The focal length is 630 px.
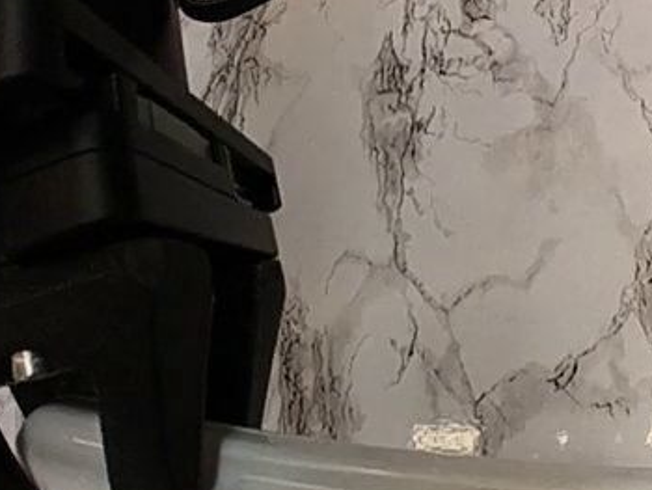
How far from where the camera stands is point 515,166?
257mm

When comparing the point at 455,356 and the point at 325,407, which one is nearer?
the point at 455,356

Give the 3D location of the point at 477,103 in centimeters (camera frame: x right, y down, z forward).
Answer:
(6.9, -6.5, 27.8)

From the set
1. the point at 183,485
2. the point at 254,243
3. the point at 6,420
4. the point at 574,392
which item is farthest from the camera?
the point at 6,420

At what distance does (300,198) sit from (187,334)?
250 mm

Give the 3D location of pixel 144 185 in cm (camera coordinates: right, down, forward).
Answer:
(-2.3, -0.7, 7.7)

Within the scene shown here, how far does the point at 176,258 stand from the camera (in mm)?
81

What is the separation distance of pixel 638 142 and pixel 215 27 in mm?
322

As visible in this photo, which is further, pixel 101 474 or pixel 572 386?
pixel 572 386

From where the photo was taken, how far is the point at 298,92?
0.36 metres

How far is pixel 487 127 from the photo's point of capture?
272 millimetres

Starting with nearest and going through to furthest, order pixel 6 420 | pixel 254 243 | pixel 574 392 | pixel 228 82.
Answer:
pixel 254 243 < pixel 574 392 < pixel 228 82 < pixel 6 420

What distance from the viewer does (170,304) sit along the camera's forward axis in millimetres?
80

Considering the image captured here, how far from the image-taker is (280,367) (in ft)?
1.01

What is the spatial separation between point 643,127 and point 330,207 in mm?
156

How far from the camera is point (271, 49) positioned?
0.39 m

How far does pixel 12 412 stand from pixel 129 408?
1.628 ft

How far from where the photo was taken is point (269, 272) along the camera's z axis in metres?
0.12

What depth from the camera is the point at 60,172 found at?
0.07 m

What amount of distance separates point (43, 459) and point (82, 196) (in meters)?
0.06

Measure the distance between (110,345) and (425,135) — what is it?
0.774ft

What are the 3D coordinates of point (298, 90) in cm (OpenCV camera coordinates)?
(-1.7, -8.9, 35.9)

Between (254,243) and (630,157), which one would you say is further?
(630,157)
